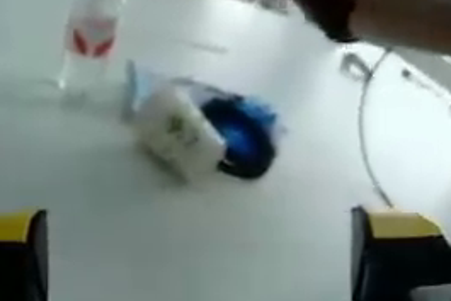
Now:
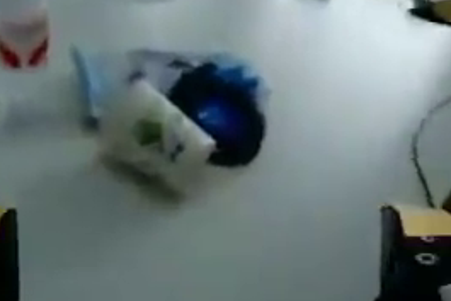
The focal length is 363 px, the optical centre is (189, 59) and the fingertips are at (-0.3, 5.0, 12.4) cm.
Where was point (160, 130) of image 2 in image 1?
[183, 123]
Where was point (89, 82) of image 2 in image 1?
[137, 87]
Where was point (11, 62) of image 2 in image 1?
[80, 48]
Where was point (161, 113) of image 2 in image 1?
[186, 112]
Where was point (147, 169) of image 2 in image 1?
[167, 154]
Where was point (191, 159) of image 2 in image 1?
[203, 150]
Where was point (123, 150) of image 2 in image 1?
[153, 138]
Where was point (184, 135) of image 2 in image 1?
[201, 131]
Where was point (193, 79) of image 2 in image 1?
[222, 103]
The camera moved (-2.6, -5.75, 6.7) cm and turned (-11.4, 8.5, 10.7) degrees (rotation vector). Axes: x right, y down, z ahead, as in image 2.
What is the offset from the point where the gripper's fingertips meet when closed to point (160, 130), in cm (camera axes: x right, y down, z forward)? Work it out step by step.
In image 1: (183, 123)
Lens distortion: small
With the camera's turn undone = (183, 123) rotated by (11.4, -8.5, -10.7) degrees = (135, 56)
Disparity in y = 56 - 130 = -74 px
Pixels from centre = 56 - 59 = -3 px
Depth = (focal length * move down - pixels from centre * move ahead) / disparity = (363 * (-5.75) - (-3) * 6.7) / (-74) = (-2087.25 - (-20.1)) / (-74) = -2067.15 / (-74) = 27.9 cm
Right of the camera = (x - centre x) * depth / focal length = (160 - 189) * 27.9 / 363 = -2.2 cm
Down from the camera = (y - centre y) * depth / focal length = (130 - 59) * 27.9 / 363 = 5.5 cm
From the fingertips = (right, down, depth) - fingertips = (-2.2, 5.5, 27.9) - (-0.3, 5.0, 12.4) = (-1.9, 0.5, 15.5) cm
Between the fingers? no
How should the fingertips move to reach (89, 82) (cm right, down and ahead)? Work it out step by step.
In image 1: (137, 87)
Lens distortion: small
With the camera's turn undone = (137, 87) rotated by (11.4, -8.5, -10.7) degrees = (80, 29)
Disparity in y = 29 - 82 = -53 px
Pixels from centre = 29 - 59 = -30 px
Depth = (focal length * move down - pixels from centre * move ahead) / disparity = (363 * (-5.75) - (-30) * 6.7) / (-53) = (-2087.25 - (-201)) / (-53) = -1886.25 / (-53) = 35.6 cm
Right of the camera ~ -10.2 cm
Down from the camera ~ 2.3 cm
From the fingertips = (right, down, depth) - fingertips = (-10.2, 2.3, 35.6) - (-0.3, 5.0, 12.4) = (-9.9, -2.7, 23.2) cm
Between the fingers? no
